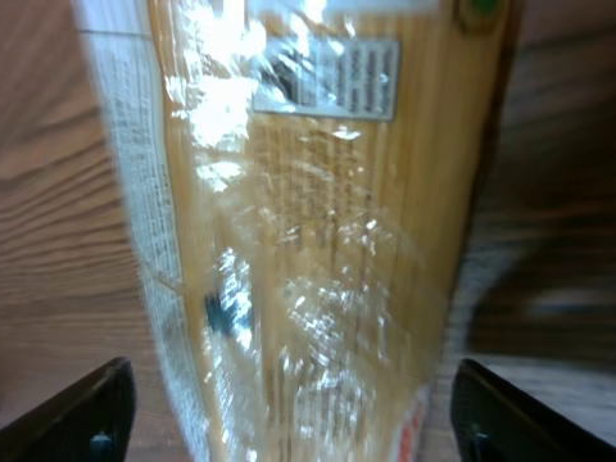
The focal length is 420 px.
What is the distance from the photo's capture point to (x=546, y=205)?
0.084m

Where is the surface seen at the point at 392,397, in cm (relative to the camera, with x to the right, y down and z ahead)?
(2.4, 4.7, 12.0)

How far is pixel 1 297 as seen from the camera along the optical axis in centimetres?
24.3

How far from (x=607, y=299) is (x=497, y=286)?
0.020 meters

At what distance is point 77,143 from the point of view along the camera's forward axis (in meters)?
0.147

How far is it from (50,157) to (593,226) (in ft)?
0.577

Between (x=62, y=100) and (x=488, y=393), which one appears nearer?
(x=488, y=393)

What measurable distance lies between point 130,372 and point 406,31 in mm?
93

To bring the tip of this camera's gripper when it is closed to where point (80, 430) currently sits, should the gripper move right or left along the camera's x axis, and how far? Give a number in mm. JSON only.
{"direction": "left", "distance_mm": 35}

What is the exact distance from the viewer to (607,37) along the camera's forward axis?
6.9 centimetres

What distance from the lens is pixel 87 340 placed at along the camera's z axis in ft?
0.683

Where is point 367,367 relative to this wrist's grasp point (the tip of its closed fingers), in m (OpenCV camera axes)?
(0.021, 0.004, 0.023)

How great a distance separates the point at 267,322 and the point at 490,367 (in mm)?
62

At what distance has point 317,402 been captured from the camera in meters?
0.132

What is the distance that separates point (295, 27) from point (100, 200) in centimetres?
10.6

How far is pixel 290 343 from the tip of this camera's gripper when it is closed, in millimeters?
31

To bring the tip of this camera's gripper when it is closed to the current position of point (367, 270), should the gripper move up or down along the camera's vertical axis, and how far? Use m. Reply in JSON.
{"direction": "up", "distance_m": 0.025}

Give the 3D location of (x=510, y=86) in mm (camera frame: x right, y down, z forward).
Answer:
(37, -27, 78)

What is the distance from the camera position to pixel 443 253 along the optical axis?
9.6 cm

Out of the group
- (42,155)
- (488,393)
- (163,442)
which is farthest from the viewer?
(163,442)

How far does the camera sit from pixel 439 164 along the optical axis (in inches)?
3.45

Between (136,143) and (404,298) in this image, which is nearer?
(404,298)

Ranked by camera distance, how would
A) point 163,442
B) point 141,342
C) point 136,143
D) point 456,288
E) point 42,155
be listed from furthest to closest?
point 163,442 > point 141,342 > point 42,155 > point 136,143 > point 456,288

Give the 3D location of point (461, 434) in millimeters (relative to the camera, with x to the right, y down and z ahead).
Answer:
(33, 44, 90)

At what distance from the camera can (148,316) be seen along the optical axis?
0.169 m

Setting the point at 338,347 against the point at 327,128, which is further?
the point at 338,347

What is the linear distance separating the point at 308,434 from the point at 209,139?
3.96 inches
